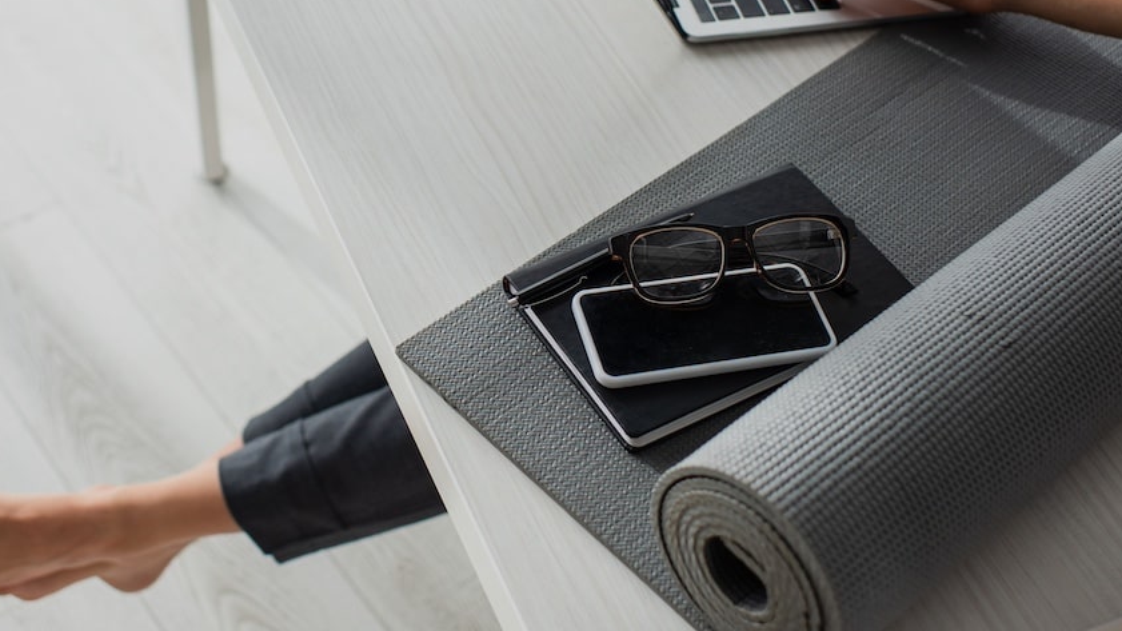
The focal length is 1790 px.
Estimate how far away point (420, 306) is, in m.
1.009
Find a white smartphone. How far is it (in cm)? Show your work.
Location: (698, 331)
Edge pixels: (583, 336), (833, 327)
Apparent size = sqrt((833 - 583)**2 + (336 - 327)**2) = 250 px
True size ~ 13.7 cm
Distance from the camera = focal length * true size / apparent size = 1790 * 13.7 / 250 = 98.1 cm
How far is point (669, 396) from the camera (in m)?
0.959
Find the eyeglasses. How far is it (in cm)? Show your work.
Location: (707, 256)
Edge pixels: (611, 256), (849, 247)
Apparent size = sqrt((849 - 611)**2 + (256 - 247)**2) = 238 px
True size ~ 13.2 cm
Distance from the camera = focal length * true size / apparent size = 1790 * 13.2 / 238 = 99.3 cm
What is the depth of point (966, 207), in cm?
105.4
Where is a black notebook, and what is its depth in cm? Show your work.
Location: (701, 391)
Edge pixels: (551, 352), (883, 256)
Apparent size = sqrt((883 - 551)**2 + (352 - 256)**2) = 346 px
True size ~ 19.3 cm
Distance from the camera = focal length * true size / apparent size = 1790 * 19.3 / 346 = 99.8 cm
